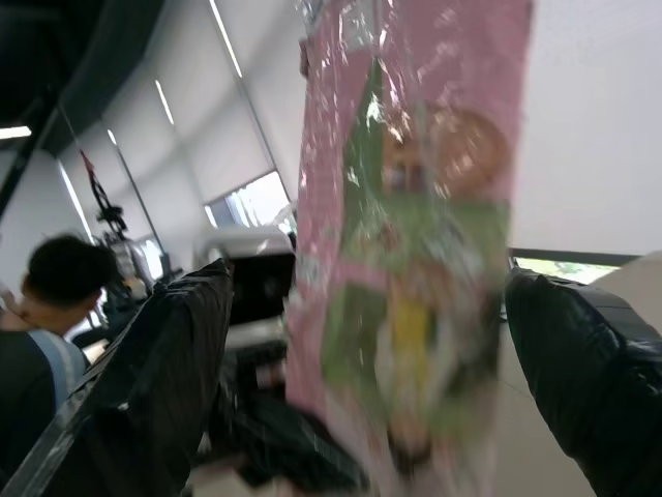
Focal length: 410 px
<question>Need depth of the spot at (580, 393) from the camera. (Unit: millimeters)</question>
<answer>71</answer>
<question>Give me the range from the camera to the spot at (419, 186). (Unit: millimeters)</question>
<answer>88</answer>
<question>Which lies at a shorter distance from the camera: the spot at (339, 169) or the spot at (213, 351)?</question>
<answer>spot at (213, 351)</answer>
